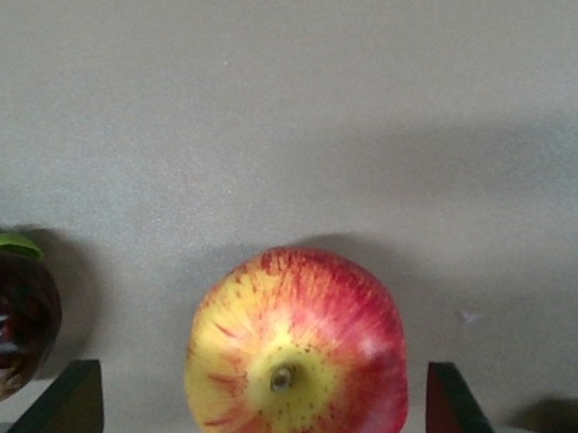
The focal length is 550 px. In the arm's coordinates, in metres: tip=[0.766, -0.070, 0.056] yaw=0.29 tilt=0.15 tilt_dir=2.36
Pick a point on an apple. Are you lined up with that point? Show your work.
Apple: pixel (298, 365)
Spot straight below the gripper: (264, 392)
Error right in the picture: about 0.010 m
Error up in the picture: about 0.009 m
Picture right, in the arm's axes = (cos(yaw), sin(yaw)) = (cos(0.29), sin(0.29)) = (0.958, 0.286)
Picture up, in the arm's axes = (-sin(yaw), cos(yaw)) = (-0.286, 0.958)
Move = error right * picture right + error up * picture up = 0.010 * (0.958, 0.286) + 0.009 * (-0.286, 0.958) = (0.007, 0.011) m
Target = tip + move = (0.766, -0.070) + (0.007, 0.011) = (0.773, -0.059) m
Length of the move = sqrt(0.007^2 + 0.011^2) = 0.013 m
Lined up (within 0.02 m)? 0.013 < 0.02, so yes
